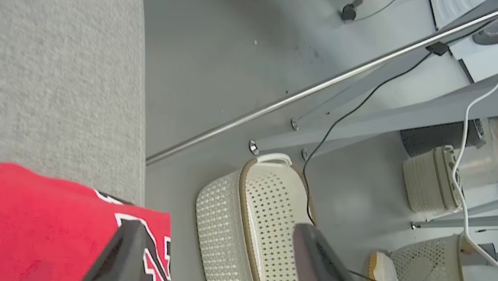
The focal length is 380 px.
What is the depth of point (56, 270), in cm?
17.0
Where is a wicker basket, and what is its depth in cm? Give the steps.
Pixel: (434, 196)
Endpoints: (426, 153), (435, 214)
Size in the image = √((435 - 426)² + (214 - 153)²) = 62 px
Physical size ≈ 30.8 cm
Distance = focal length × physical size / size in the image = 380 × 30.8 / 62 = 188.8 cm
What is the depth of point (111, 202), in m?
0.205
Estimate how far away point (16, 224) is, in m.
0.158
